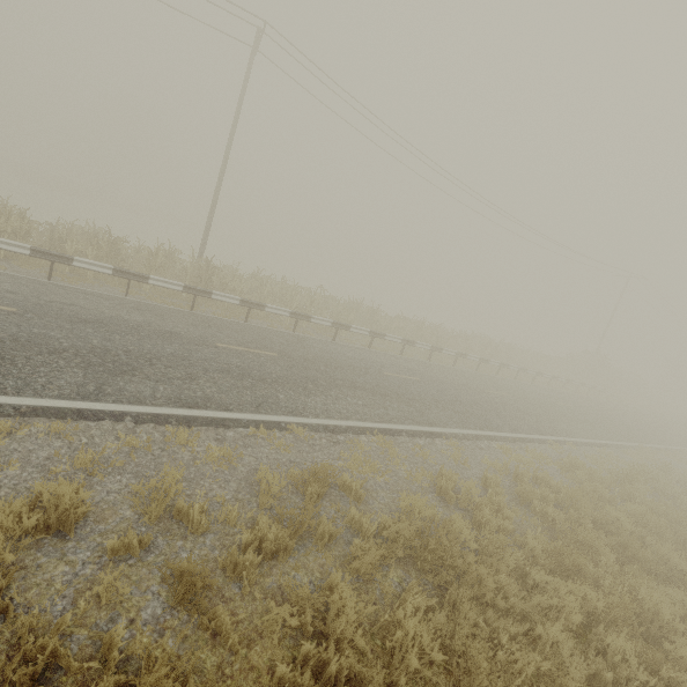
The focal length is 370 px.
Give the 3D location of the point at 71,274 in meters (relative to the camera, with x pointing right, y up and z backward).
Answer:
(-9.34, 2.36, -12.89)

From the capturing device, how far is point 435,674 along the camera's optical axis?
12.4 ft

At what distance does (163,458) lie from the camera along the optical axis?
5.37 m

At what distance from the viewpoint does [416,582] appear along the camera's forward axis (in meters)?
4.42

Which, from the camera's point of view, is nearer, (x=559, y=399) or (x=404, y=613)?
(x=404, y=613)

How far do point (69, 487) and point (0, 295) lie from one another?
7.18 metres

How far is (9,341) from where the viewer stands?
21.5 feet

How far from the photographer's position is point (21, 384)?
18.4ft

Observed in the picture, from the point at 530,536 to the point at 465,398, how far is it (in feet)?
26.0

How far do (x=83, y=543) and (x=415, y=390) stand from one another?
1001cm

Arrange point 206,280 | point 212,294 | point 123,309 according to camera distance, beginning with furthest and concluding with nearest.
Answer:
point 206,280 > point 212,294 > point 123,309

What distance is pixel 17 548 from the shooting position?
350cm

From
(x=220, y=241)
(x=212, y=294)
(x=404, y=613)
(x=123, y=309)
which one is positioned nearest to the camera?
(x=404, y=613)

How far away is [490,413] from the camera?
12976mm

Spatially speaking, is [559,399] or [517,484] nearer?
[517,484]

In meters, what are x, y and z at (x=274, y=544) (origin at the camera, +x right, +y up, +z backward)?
(-0.80, -2.36, -4.38)

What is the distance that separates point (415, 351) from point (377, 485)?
16084 millimetres

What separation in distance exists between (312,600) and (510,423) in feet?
35.5

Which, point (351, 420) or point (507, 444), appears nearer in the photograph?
point (351, 420)

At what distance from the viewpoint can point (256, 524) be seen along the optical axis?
14.7 ft

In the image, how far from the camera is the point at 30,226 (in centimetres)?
1246
